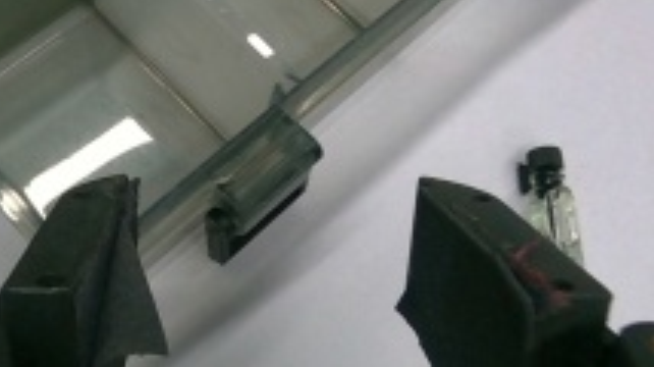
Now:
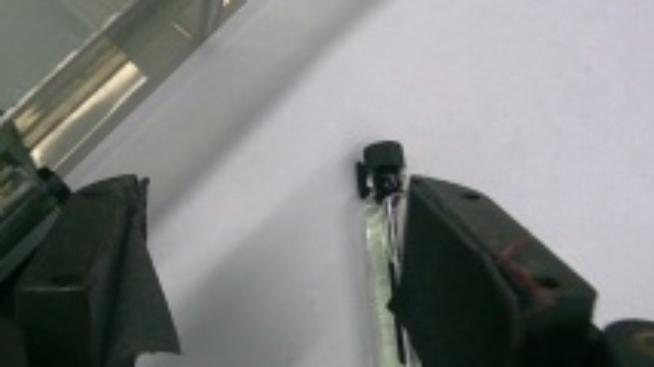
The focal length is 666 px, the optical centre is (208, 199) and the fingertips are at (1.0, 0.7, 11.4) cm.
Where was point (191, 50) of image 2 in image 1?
[385, 62]
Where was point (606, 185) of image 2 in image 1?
out of view
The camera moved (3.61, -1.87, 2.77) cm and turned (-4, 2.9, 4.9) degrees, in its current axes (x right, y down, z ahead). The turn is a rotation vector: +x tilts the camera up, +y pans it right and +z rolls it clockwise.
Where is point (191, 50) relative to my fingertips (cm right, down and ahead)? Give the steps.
Same point in image 1: (385, 62)
Lens distortion: small
With the camera's turn undone = (385, 62) rotated by (4, -2.9, -4.9) degrees = (338, 1)
Parallax in x = 338 - 191 = 147 px
Pixels from centre = 338 - 208 = 130 px
Depth = (focal length * move right - pixels from centre * move ahead) / parallax = (666 * 3.61 - 130 * 2.77) / 147 = (2404.26 - 360.1) / 147 = 2044.16 / 147 = 13.9 cm
Right of the camera = (x - centre x) * depth / focal length = (191 - 208) * 13.9 / 666 = -0.4 cm
Down from the camera = (y - centre y) * depth / focal length = (50 - 199) * 13.9 / 666 = -3.1 cm
Offset = (right, down, depth) - fingertips = (-0.4, -3.1, 13.9) - (1.0, 0.7, 11.4) = (-1.4, -3.8, 2.5) cm
Is that point where the fingertips would close? no
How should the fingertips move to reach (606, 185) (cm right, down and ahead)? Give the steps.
Same point in image 1: out of view, so can't triangulate
Estimated depth ~ 14.3 cm
Right of the camera = (x - centre x) * depth / focal length = (606 - 208) * 14.3 / 666 = 8.5 cm
Down from the camera = (y - centre y) * depth / focal length = (185 - 199) * 14.3 / 666 = -0.3 cm
Offset = (right, down, depth) - fingertips = (8.5, -0.3, 14.3) - (1.0, 0.7, 11.4) = (7.5, -1.0, 2.9) cm
Is that point where the fingertips would close? no
